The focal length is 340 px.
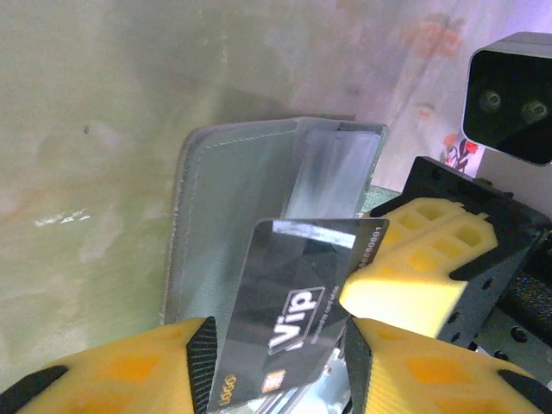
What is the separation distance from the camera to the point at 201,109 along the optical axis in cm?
8.9

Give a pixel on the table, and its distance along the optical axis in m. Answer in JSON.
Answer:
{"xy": [86, 129], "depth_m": 0.067}

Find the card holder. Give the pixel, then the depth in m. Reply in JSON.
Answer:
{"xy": [233, 198], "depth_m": 0.117}

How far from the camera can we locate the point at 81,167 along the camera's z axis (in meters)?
0.069

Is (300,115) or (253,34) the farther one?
(300,115)

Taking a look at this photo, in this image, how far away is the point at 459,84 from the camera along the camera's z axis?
0.398 meters

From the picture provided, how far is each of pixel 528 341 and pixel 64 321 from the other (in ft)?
0.561

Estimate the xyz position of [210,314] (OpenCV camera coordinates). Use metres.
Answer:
(-0.026, 0.042, 0.134)

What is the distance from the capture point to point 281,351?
0.128 m

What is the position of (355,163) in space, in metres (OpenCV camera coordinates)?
(0.048, -0.026, 0.202)

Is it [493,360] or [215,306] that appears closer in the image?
[493,360]

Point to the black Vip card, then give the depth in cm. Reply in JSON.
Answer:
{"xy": [297, 293], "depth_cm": 11.7}

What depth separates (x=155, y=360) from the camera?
66 millimetres

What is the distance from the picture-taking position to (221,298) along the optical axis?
5.35 inches

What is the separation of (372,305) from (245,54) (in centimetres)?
9.5

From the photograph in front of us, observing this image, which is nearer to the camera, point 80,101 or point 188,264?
point 80,101

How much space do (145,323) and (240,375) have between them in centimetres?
4.1

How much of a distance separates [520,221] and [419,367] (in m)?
0.099

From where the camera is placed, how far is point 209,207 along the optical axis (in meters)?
0.108

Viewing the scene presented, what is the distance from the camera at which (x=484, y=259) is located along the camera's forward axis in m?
0.121
